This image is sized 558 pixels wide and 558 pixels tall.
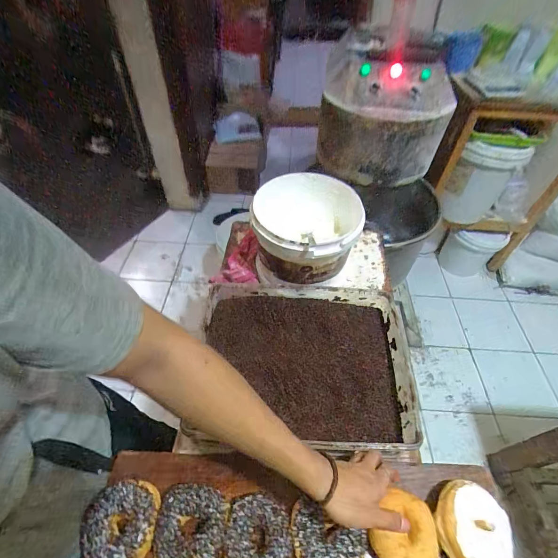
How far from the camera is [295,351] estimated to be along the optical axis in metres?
0.591

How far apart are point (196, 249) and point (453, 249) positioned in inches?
60.37

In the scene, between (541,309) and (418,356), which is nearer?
(418,356)

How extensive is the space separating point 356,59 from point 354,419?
1.066 meters

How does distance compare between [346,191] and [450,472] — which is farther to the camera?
[346,191]

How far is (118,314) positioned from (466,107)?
1.439 m

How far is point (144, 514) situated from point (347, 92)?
3.673 ft

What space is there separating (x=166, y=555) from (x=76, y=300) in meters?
0.371

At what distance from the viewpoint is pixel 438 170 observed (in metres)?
1.493

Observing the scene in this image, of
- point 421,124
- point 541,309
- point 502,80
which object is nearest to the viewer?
point 421,124

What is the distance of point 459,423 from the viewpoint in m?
1.367

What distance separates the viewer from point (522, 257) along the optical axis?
74.82 inches

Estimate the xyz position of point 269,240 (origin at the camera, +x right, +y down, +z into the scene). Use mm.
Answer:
(-17, -69, 574)

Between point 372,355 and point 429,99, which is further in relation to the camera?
point 429,99

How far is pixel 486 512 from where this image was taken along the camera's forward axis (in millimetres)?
433

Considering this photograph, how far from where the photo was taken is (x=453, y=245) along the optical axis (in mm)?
1898

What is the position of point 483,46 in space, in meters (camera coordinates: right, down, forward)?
(0.909, -1.034, 1.418)

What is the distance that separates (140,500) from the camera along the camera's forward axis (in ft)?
1.420

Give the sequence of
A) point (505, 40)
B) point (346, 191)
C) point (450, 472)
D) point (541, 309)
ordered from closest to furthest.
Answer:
point (450, 472)
point (346, 191)
point (505, 40)
point (541, 309)

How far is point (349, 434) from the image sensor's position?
516mm

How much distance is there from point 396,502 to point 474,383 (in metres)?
1.279

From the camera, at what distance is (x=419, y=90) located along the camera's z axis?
91.1 cm

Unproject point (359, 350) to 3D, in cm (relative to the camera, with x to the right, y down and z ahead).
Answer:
(15.1, 13.4, 59.5)
